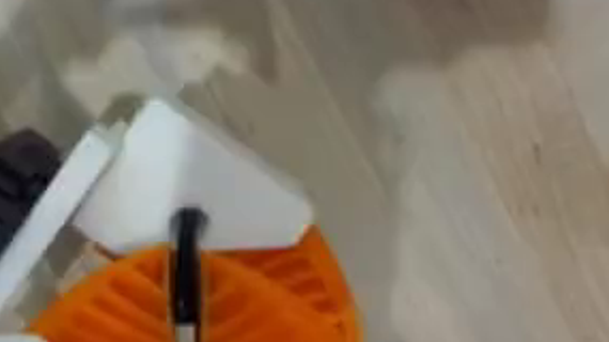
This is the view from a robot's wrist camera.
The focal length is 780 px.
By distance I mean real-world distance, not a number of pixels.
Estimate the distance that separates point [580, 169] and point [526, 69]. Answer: 5.4 cm.
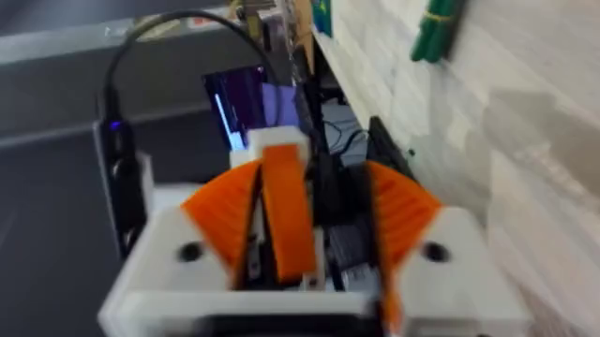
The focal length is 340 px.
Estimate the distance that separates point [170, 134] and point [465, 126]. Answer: 368.8 cm.
